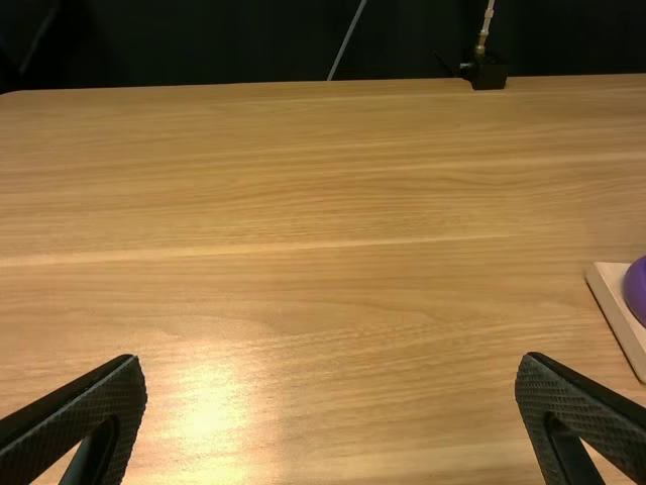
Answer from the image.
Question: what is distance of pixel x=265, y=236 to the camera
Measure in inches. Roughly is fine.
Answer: ~13 in

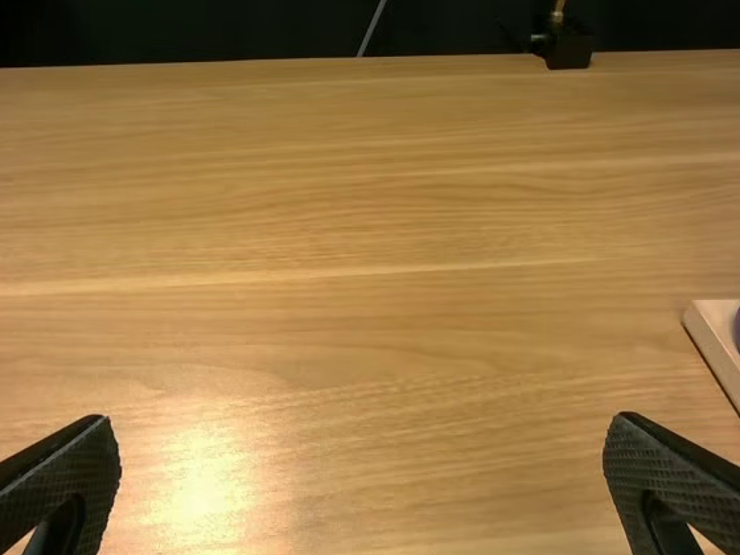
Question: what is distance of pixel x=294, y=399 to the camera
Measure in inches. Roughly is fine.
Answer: ~10 in

